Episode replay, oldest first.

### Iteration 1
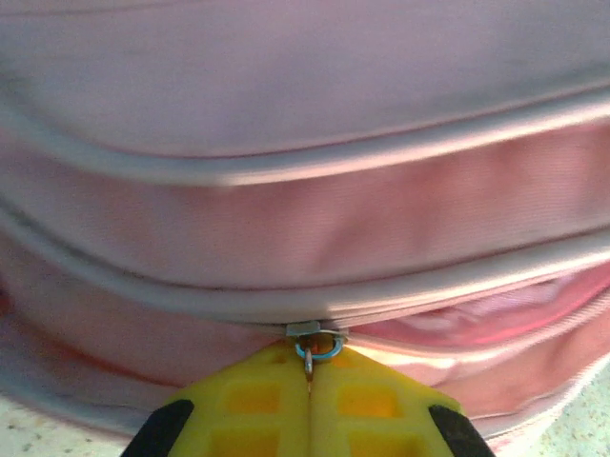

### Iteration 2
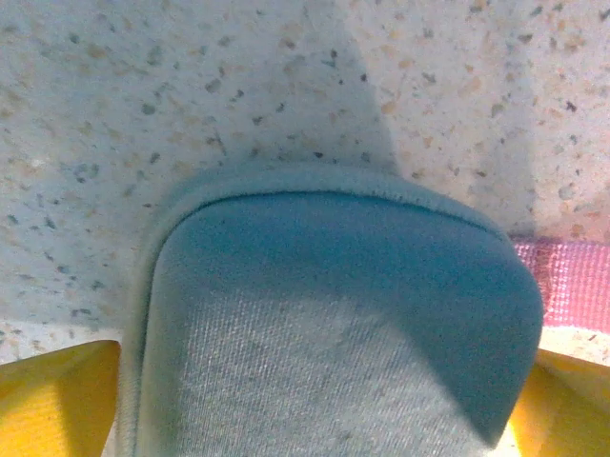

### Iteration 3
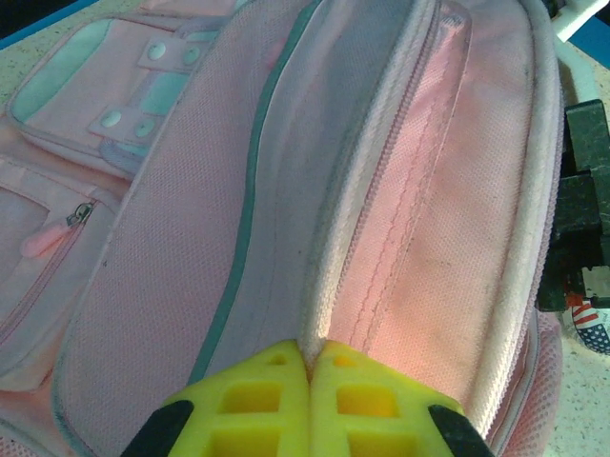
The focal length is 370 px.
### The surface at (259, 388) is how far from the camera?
Approx. 7.1 centimeters

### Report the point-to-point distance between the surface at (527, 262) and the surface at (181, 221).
Approx. 14.2 centimeters

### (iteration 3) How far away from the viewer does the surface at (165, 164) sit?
Approx. 18.6 centimeters

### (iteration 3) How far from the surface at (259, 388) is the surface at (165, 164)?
Approx. 14.5 centimeters

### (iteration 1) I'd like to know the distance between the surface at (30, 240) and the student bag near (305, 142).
Approx. 7.5 centimeters

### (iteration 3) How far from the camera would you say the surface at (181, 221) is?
Approx. 17.6 centimeters

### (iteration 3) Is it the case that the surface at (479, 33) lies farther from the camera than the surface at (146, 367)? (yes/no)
No

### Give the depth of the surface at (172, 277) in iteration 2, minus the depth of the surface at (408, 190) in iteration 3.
-3.9 centimeters

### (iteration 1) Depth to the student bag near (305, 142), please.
Approx. 8.7 centimeters

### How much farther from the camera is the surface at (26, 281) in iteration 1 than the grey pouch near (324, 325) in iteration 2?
3.2 centimeters

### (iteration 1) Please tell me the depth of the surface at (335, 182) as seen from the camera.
Approx. 8.6 centimeters

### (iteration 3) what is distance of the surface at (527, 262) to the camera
Approx. 10.0 centimeters

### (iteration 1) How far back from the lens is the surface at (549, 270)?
Approx. 8.6 centimeters

